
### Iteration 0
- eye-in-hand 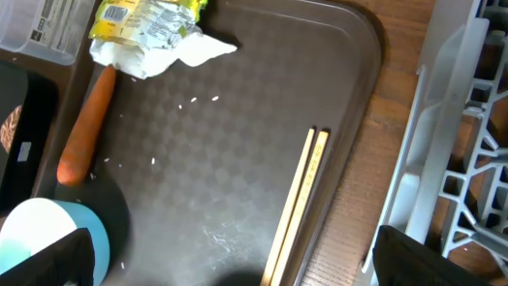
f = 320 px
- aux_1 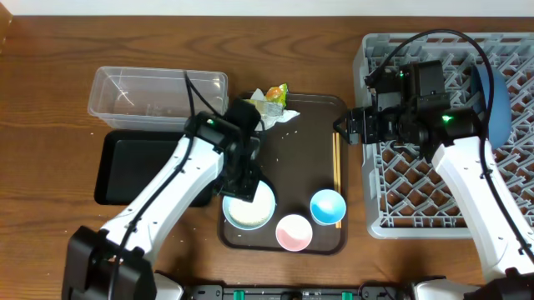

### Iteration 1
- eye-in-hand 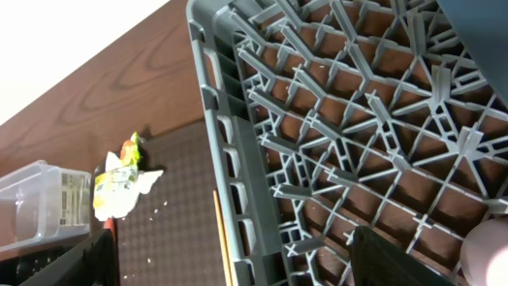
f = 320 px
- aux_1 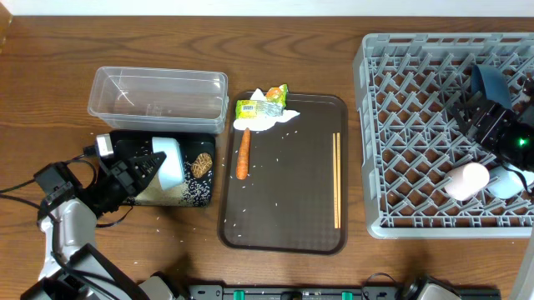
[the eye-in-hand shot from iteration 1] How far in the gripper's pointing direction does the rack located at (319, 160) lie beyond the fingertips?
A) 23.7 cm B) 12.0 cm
A) 23.7 cm
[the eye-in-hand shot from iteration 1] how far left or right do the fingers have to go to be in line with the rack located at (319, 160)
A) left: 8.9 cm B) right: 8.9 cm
B) right: 8.9 cm
